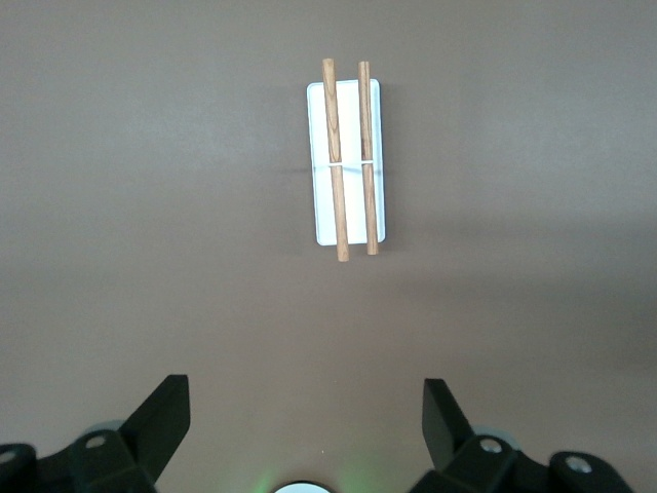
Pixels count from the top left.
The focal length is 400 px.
Input: Can you tell how far the point at <97, 37> is from the camera? (in centimetres)
Output: roughly 57.9 centimeters
Input: Can you tell how far the point at <157, 374> is from the camera? (in centimetres)
Output: roughly 68.0 centimeters
Input: Can you tell how far the point at <520, 235> is from the camera? (in centimetres)
Output: roughly 61.9 centimeters
Input: Can you tell how far the point at <295, 318> is from the camera? (in centimetres)
Output: roughly 65.5 centimeters
Input: Can you tell how far the point at <71, 409> is from the camera? (in centimetres)
Output: roughly 69.5 centimeters
Input: Can you tell how far the point at <470, 448> is from the camera? (in centimetres)
Output: roughly 10.7 centimeters
Input: The point at <181, 371> — depth? (in centimetres)
Output: roughly 67.7 centimeters
Input: How far is the point at <157, 374> away from the point at <181, 371>? (in centimetres)
Output: roughly 4.2 centimeters
